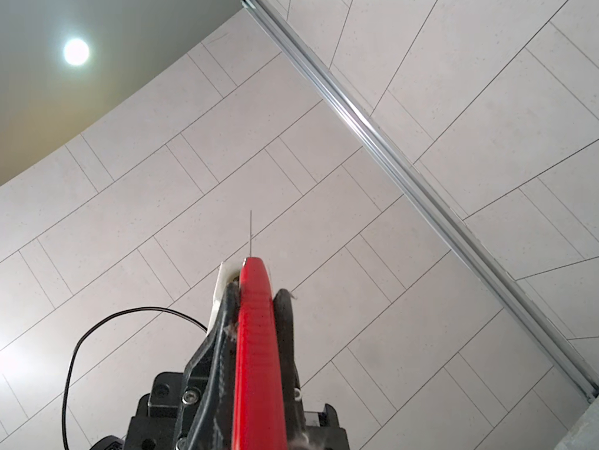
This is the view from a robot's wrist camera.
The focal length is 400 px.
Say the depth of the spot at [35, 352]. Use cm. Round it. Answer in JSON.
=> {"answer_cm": 63}
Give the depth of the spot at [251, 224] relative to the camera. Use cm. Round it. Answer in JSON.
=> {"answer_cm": 75}
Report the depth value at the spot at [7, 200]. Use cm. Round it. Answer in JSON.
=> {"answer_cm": 70}
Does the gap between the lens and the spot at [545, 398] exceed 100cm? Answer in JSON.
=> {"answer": false}
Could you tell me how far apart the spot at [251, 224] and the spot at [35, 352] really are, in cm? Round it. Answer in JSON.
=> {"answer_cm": 43}
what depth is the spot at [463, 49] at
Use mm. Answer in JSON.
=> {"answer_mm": 572}
